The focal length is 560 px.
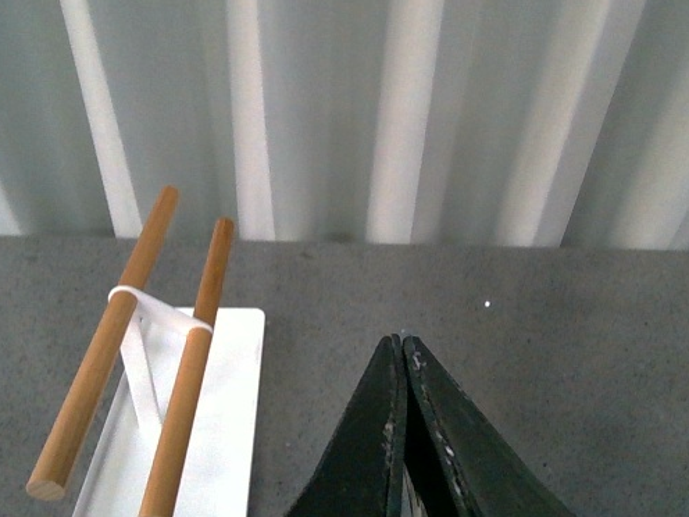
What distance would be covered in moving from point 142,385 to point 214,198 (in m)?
0.302

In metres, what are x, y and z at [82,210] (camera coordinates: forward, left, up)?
(0.637, 0.304, 0.056)

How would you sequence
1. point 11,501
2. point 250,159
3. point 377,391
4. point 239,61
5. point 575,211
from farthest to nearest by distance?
point 575,211 > point 250,159 > point 239,61 > point 11,501 > point 377,391

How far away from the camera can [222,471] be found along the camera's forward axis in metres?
0.377

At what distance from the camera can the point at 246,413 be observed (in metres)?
0.418

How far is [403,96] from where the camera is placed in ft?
1.744

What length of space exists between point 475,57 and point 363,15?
11.5 cm

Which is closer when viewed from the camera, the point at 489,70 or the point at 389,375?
the point at 389,375

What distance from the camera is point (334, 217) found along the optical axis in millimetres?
645

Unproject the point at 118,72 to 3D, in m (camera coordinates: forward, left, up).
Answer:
(0.497, 0.206, 0.169)

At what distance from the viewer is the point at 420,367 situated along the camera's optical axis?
88mm

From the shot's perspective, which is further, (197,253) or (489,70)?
(197,253)

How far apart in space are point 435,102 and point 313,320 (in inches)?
9.48

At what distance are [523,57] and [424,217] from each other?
0.193 metres

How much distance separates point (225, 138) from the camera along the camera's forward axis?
57.2cm

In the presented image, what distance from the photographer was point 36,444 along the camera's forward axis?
392 millimetres

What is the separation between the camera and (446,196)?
0.618 m
